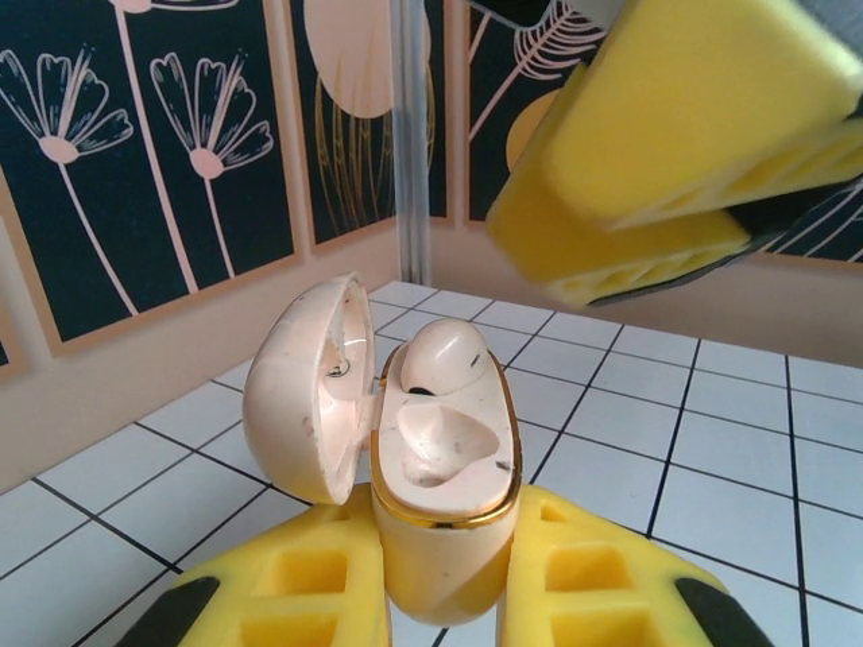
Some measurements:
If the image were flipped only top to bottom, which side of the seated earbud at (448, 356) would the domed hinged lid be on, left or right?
left
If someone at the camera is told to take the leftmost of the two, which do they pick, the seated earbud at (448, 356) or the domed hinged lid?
the domed hinged lid
